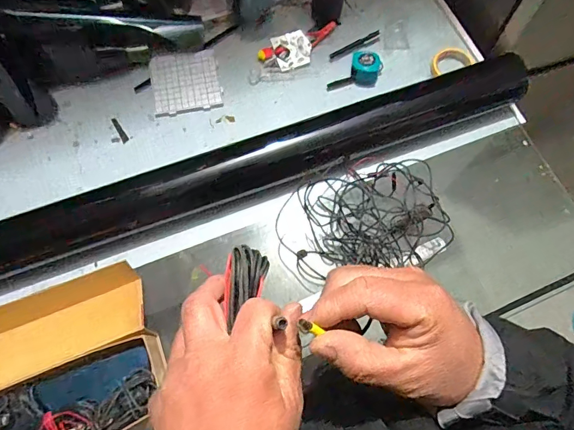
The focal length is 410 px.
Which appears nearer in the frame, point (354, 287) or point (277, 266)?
point (354, 287)

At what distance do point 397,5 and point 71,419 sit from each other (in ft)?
3.645

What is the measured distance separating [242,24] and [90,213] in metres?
0.535

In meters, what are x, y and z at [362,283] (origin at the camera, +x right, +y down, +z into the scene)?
(0.046, 0.041, 0.243)

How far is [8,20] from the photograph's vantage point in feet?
2.495

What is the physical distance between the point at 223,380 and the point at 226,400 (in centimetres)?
1.1

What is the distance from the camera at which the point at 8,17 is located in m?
0.758

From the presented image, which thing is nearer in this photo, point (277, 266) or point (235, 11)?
point (277, 266)

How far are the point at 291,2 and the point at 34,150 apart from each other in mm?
669

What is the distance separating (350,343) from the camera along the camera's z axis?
0.243 meters

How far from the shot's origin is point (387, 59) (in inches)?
36.99

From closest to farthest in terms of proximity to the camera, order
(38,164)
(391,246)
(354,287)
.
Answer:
(354,287)
(391,246)
(38,164)

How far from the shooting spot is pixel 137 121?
88.5cm

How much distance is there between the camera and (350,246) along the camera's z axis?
780 mm

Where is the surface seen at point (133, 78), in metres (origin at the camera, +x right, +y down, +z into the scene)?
(-0.337, -0.302, 0.903)

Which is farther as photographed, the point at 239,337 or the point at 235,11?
the point at 235,11

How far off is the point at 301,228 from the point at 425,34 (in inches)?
23.24

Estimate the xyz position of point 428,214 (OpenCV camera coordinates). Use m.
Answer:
(0.263, -0.001, 0.740)

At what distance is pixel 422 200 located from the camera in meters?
0.764

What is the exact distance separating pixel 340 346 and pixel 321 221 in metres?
0.560

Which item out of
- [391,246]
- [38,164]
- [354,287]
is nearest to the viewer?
[354,287]

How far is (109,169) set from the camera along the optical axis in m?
0.881

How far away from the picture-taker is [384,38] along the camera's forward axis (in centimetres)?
95.2
